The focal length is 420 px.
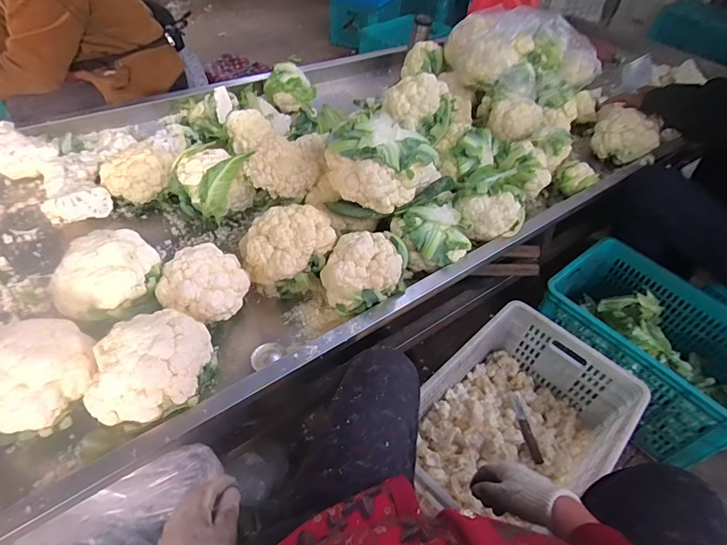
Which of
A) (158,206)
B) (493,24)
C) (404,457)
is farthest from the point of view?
(493,24)

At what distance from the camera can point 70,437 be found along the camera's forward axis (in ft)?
2.124

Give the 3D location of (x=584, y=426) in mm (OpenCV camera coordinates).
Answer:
(594, 414, 1139)

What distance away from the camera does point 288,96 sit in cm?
135.1

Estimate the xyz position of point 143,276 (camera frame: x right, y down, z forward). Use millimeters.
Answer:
(-382, 8, 738)

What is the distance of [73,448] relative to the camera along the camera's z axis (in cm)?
63.3

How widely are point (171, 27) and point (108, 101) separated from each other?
12.76 inches

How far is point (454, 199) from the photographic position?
963mm

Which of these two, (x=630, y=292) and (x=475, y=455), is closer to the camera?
(x=475, y=455)

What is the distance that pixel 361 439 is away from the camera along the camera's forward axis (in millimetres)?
562

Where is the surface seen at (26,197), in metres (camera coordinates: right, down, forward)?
(-0.832, -0.185, 1.048)

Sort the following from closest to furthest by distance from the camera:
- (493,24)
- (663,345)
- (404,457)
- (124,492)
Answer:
(404,457) → (124,492) → (663,345) → (493,24)

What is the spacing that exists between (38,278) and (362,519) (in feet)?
2.630

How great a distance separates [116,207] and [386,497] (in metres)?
0.906

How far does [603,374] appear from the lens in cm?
102.6

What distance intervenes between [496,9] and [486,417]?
1.269 metres

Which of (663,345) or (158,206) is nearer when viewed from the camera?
(158,206)

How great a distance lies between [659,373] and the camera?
1.040 m

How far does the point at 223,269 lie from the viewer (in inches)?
29.98

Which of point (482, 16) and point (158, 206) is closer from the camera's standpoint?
point (158, 206)

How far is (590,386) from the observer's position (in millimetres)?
1073

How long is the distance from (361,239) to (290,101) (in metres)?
0.782

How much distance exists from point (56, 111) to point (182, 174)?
0.577 m
